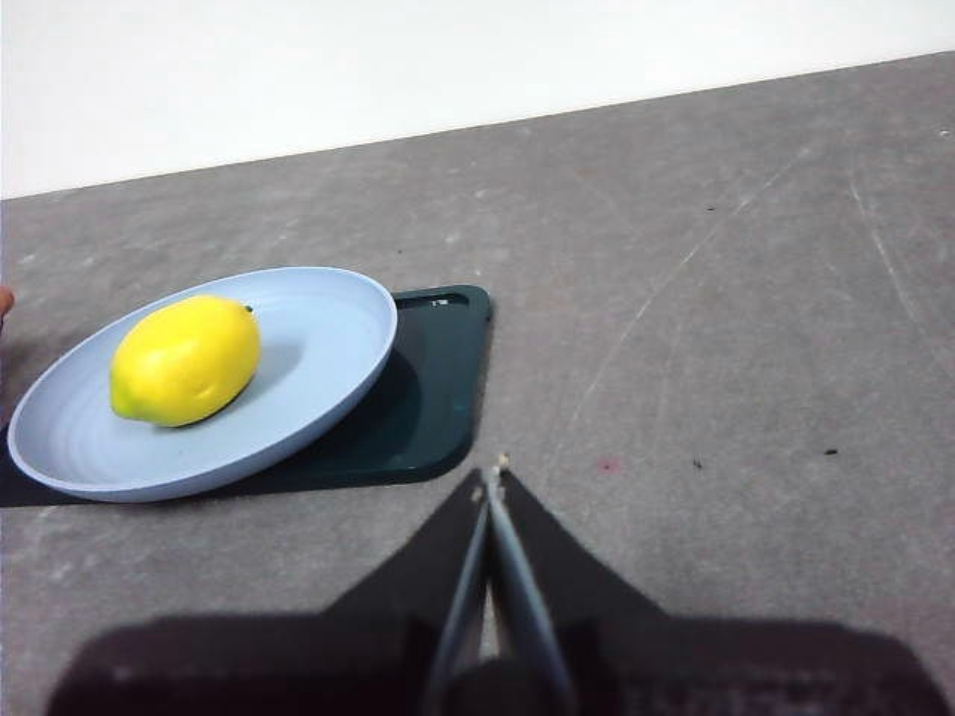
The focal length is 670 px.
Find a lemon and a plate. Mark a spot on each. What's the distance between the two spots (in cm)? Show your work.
Lemon: pixel (187, 360), depth ≈ 32.1 cm
Plate: pixel (330, 351), depth ≈ 37.8 cm
Offset in the image plane ≈ 5.4 cm
Depth offset = 37.8 - 32.1 = 5.7 cm
Distance = √(offset in the image plane² + depth offset²) = √(5.4² + 5.7²) = 7.9 cm
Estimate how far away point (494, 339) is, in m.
0.381
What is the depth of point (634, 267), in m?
0.418
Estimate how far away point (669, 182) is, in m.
0.514
